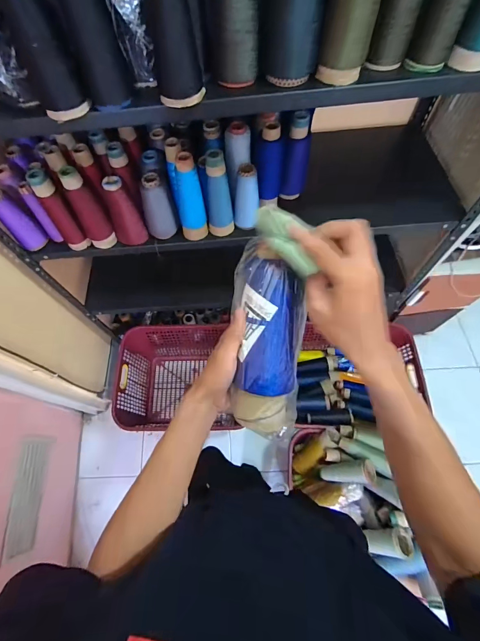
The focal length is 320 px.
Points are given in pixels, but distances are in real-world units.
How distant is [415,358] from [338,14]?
117.9cm

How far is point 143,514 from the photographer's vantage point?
0.403m

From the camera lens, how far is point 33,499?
1065 mm

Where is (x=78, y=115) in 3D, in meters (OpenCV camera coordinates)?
(-0.263, -0.335, 0.466)

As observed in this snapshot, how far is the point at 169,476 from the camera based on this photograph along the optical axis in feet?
1.362

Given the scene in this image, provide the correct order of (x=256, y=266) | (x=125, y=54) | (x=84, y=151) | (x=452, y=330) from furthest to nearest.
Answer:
(x=452, y=330), (x=84, y=151), (x=125, y=54), (x=256, y=266)

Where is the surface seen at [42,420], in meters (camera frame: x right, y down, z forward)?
(-0.709, 0.344, 1.128)

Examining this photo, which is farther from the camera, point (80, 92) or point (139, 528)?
point (80, 92)

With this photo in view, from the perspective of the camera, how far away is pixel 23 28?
381 millimetres

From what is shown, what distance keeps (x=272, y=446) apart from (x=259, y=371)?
45.27 inches

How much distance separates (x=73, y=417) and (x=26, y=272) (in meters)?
0.724

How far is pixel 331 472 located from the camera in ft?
3.616

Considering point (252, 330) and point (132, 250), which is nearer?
point (252, 330)

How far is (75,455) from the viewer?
4.457 ft

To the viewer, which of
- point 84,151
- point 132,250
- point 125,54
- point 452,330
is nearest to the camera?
point 125,54

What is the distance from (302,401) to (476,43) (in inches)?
46.87

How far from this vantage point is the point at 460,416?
1687mm

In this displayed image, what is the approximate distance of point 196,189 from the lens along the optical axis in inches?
27.02

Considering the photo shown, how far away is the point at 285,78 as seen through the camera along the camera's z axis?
1.616 ft

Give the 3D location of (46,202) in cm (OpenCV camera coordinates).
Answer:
(-44.5, -27.4, 67.4)

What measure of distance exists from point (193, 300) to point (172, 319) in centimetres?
13.2

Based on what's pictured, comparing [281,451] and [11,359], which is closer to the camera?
[11,359]

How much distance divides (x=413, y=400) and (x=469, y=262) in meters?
0.920
